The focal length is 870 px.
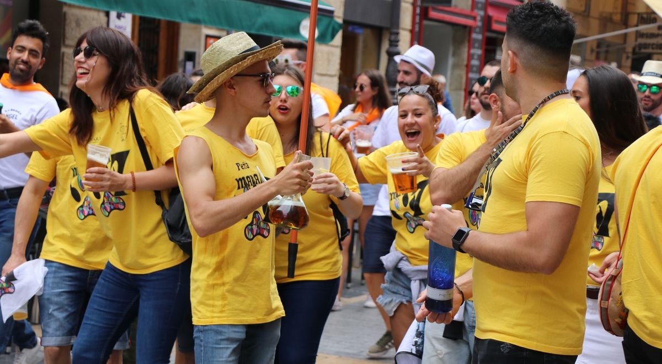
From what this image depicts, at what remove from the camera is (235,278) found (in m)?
3.70

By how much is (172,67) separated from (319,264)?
8.16 meters

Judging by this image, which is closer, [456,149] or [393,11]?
[456,149]

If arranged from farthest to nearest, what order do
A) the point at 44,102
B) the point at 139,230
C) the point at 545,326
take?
the point at 44,102
the point at 139,230
the point at 545,326

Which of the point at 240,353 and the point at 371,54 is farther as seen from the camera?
the point at 371,54

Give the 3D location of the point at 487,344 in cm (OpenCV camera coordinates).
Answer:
(53, 55, 295)

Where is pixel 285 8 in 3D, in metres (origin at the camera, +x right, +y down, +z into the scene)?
(-0.51, -1.92, 9.67)

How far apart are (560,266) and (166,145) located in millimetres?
2181

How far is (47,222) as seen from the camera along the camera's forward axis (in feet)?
16.4

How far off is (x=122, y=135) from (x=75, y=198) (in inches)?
25.4

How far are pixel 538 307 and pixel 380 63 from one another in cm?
1372

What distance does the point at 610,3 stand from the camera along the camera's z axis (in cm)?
1955

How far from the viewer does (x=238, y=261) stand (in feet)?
12.2

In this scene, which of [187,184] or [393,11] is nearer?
[187,184]

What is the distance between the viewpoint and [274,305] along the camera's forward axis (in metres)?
3.89

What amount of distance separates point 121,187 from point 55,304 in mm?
940

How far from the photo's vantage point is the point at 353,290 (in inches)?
377

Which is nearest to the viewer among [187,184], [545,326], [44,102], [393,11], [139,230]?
[545,326]

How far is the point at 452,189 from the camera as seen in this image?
4332mm

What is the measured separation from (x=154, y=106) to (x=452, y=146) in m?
1.56

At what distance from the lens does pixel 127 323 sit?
4.45 m

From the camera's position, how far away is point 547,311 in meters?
2.86

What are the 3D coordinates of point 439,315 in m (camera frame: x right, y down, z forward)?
(0.40, 0.50, 3.25)
